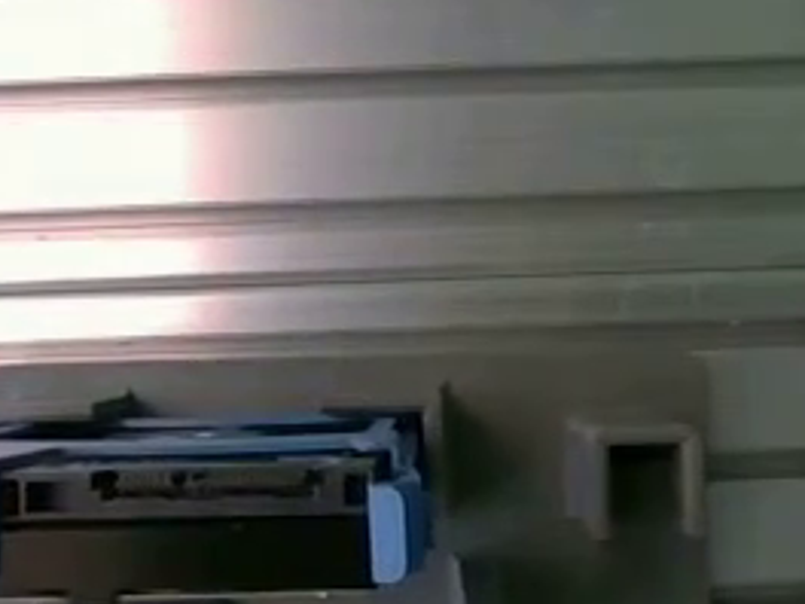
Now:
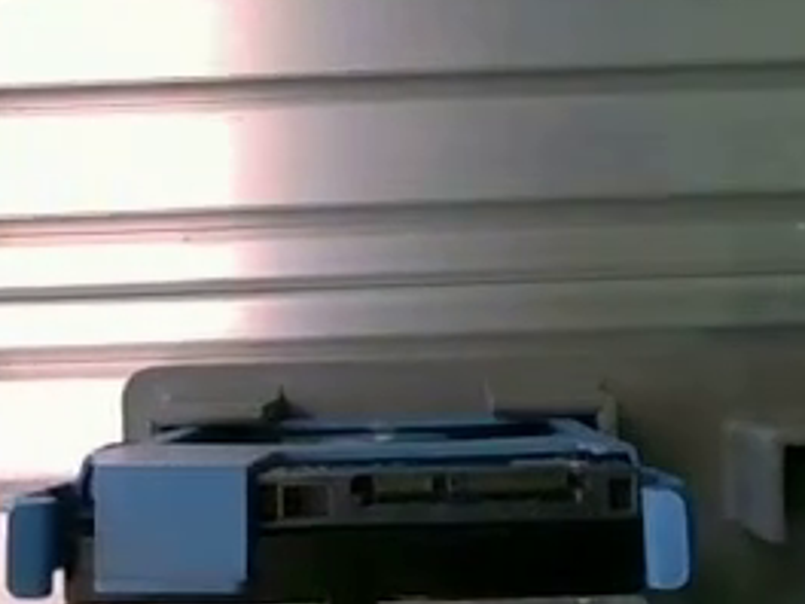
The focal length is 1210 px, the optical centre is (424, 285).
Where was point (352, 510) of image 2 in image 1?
[92, 505]
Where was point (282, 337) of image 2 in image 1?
[140, 335]
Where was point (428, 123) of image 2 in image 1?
[278, 124]
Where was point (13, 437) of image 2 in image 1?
out of view
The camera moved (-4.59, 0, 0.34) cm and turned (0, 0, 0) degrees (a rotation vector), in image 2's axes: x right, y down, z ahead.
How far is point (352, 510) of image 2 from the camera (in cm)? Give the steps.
In image 1: (92, 505)
Lens distortion: small
Corrected for the turn = (92, 505) rotated by (0, 0, 0) degrees = (92, 505)
Parallax in x = 92 - 352 = -260 px
Pixels from centre = 92 - 424 = -332 px
Depth = (focal length × move right - pixels from centre × move ahead) / parallax = (1210 × (-4.59) - (-332) × 0.34) / (-260) = (-5553.9 - (-112.88)) / (-260) = -5441.02 / (-260) = 20.9 cm
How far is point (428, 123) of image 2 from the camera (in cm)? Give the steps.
In image 1: (278, 124)
Lens distortion: small
Corrected for the turn = (278, 124) rotated by (0, 0, 0) degrees = (278, 124)
Parallax in x = 278 - 428 = -150 px
Pixels from centre = 278 - 424 = -146 px
Depth = (focal length × move right - pixels from centre × move ahead) / parallax = (1210 × (-4.59) - (-146) × 0.34) / (-150) = (-5553.9 - (-49.64)) / (-150) = -5504.26 / (-150) = 36.7 cm
